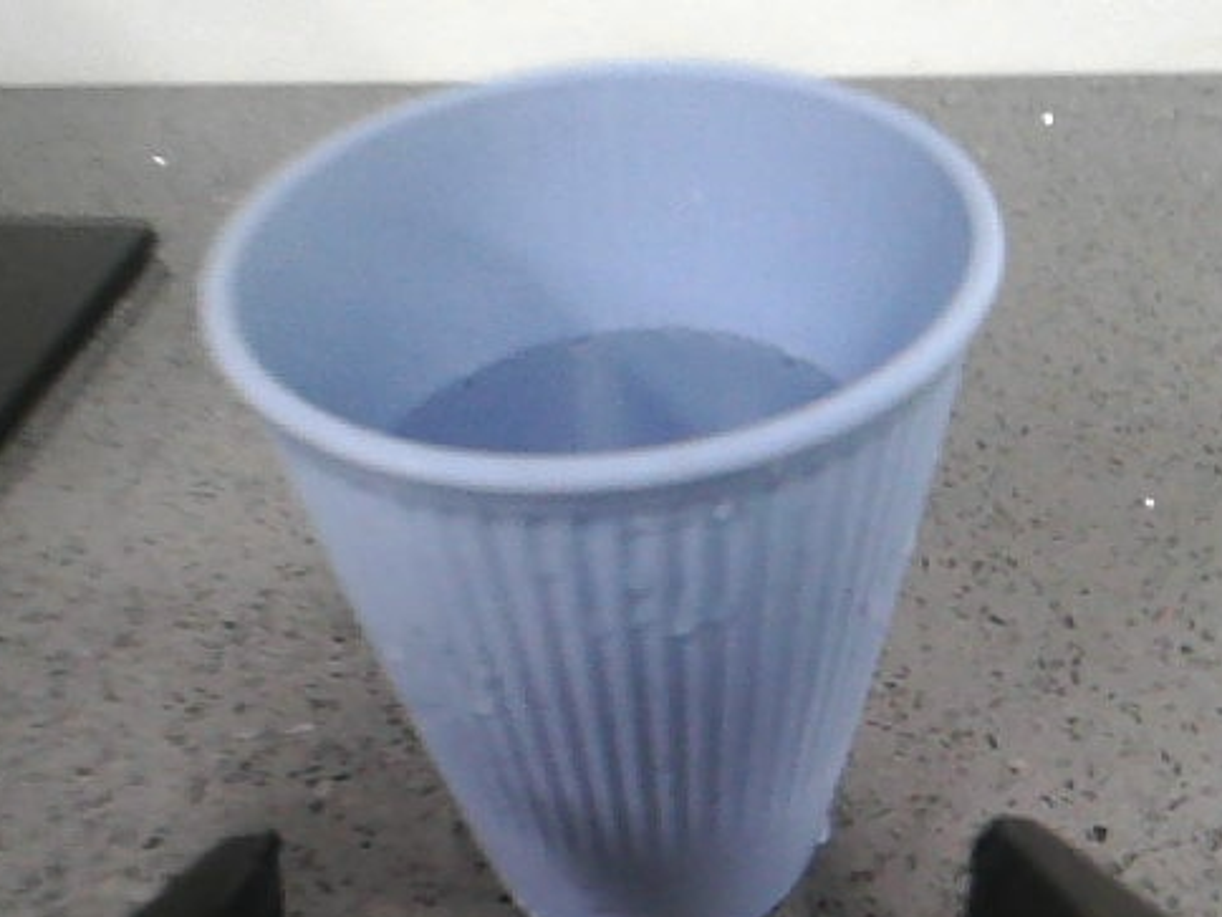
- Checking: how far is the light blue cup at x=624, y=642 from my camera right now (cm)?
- Approximately 11.9 cm.
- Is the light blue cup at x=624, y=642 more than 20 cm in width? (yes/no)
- No.
